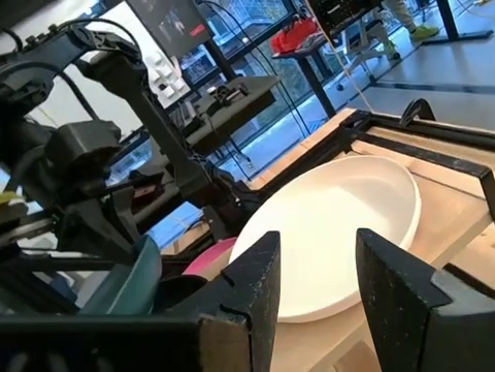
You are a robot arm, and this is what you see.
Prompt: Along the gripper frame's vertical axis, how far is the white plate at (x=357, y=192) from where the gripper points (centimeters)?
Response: down by 6.5

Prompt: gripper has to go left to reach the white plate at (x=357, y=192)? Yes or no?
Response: no

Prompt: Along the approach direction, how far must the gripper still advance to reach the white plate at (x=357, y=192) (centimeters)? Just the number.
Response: 20.6

